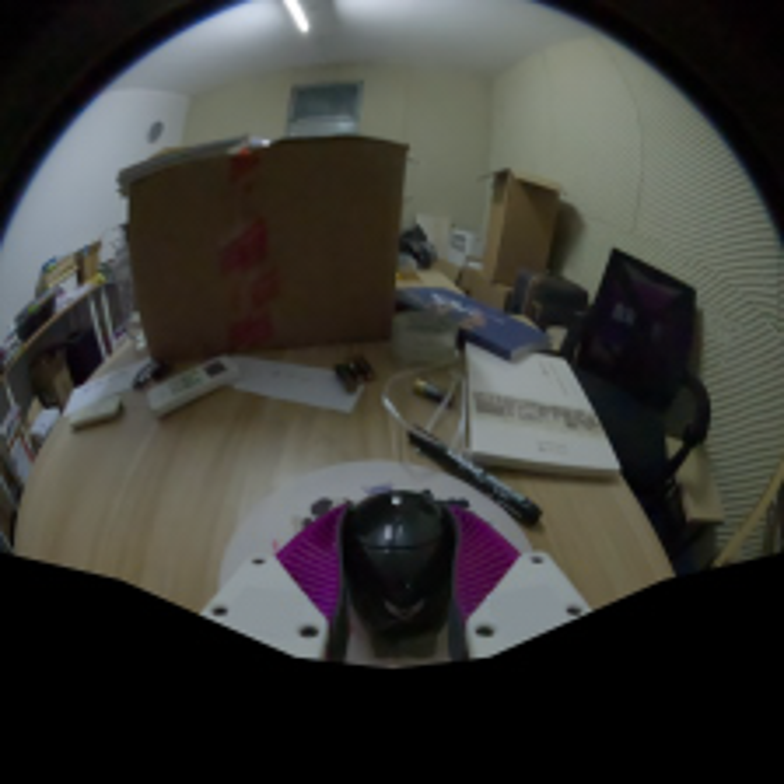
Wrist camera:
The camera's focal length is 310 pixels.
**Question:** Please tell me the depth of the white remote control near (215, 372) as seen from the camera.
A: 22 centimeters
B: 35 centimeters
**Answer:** B

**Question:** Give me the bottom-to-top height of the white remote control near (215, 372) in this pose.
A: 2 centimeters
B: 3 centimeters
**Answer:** A

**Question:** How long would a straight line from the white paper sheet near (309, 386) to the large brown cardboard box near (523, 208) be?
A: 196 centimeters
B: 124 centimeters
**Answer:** A

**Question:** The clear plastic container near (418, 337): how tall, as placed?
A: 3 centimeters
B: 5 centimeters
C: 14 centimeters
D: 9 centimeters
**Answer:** B

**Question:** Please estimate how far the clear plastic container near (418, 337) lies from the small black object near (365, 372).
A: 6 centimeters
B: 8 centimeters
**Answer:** B

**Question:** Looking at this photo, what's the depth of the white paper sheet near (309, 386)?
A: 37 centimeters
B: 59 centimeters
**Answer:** A

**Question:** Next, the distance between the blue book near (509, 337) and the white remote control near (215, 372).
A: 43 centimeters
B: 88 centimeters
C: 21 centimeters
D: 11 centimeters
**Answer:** A

